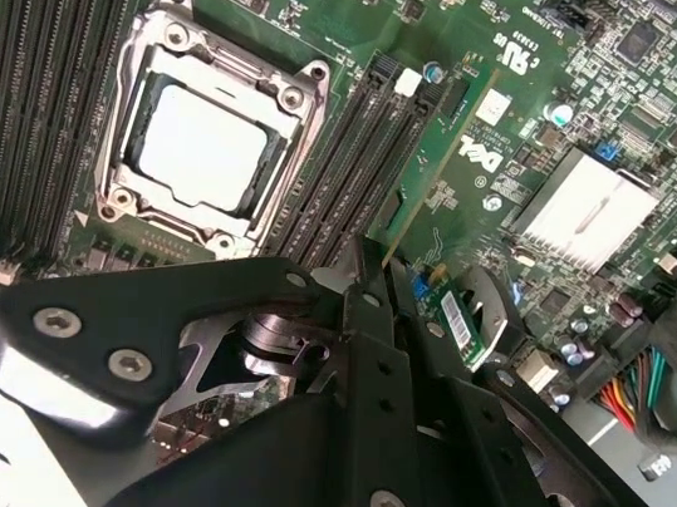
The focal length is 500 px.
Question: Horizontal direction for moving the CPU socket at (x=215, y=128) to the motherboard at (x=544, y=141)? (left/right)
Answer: right

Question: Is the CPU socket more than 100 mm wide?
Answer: no

